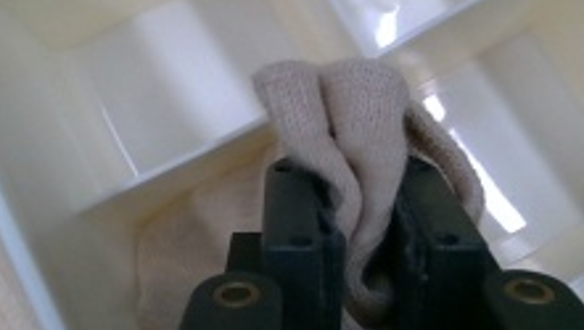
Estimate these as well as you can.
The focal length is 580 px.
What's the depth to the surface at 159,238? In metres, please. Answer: 0.116 metres
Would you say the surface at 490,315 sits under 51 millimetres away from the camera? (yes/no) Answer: No
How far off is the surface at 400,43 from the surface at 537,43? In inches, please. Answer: 2.7 inches
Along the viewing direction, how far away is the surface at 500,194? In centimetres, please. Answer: 15.8 centimetres
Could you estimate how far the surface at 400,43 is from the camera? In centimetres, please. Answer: 11.8 centimetres
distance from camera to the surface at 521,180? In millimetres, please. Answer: 159 millimetres
